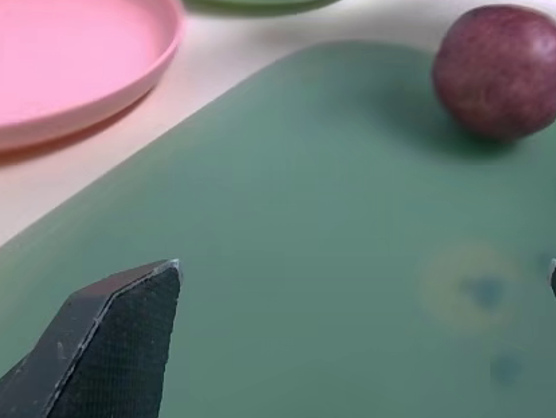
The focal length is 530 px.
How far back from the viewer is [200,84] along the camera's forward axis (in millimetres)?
292

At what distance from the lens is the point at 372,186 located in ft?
0.740

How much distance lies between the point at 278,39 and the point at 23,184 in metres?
0.174

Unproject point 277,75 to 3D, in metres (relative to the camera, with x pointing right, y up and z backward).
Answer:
(0.000, 0.073, -0.295)

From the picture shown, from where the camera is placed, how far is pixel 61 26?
33.0 cm

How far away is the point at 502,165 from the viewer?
0.770 ft

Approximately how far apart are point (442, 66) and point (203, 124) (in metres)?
0.115

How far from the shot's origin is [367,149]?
244mm

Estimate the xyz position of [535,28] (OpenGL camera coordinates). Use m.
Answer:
(0.107, 0.075, -0.216)

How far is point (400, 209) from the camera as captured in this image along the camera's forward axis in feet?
0.704

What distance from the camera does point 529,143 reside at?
248 millimetres

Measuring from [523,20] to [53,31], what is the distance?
0.259 meters

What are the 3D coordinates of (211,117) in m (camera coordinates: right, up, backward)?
(-0.032, 0.045, -0.266)

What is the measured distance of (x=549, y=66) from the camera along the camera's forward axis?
0.697 feet

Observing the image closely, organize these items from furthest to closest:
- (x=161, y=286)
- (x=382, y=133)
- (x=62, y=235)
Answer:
(x=382, y=133)
(x=62, y=235)
(x=161, y=286)

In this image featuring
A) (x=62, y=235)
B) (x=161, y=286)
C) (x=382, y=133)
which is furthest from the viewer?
(x=382, y=133)

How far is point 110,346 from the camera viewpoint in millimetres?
73

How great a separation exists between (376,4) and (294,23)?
0.221 ft

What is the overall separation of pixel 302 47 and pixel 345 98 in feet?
0.215

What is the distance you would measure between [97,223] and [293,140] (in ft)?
0.310

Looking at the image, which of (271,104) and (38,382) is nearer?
(38,382)

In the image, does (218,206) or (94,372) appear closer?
(94,372)
